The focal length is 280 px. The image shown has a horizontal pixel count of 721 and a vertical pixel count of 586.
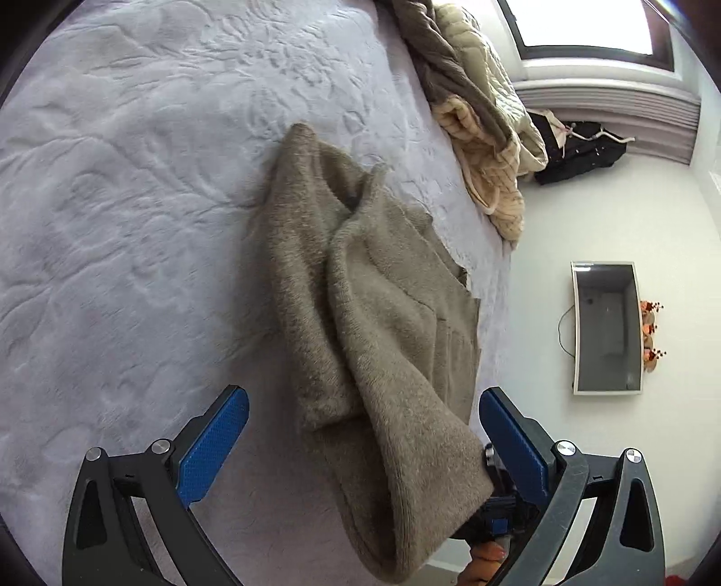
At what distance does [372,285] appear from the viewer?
20.8 centimetres

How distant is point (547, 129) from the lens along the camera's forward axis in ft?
3.98

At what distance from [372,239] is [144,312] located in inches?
6.59

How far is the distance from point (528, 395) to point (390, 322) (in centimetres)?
143.4

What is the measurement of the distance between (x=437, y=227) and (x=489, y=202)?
1.051 ft

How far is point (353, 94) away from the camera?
199mm

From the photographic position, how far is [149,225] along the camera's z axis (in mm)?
93

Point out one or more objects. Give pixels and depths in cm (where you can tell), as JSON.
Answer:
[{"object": "taupe sweater", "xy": [361, 316]}, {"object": "big bed", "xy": [135, 203], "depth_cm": 8.6}, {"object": "embossed lavender blanket", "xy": [113, 293]}]

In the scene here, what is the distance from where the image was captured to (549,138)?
4.018 feet

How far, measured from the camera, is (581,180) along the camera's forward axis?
1.30m

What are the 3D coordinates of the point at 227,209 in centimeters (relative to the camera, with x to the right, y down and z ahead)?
(-6.8, -5.0, 12.7)

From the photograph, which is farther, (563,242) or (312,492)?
(563,242)

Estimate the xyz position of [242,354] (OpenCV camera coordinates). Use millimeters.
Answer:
(-61, 25, 134)

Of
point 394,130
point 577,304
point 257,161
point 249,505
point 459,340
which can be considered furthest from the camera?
point 577,304

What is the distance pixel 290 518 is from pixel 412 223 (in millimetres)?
274

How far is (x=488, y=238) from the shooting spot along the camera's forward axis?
0.61 m

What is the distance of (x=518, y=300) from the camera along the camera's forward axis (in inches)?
56.62
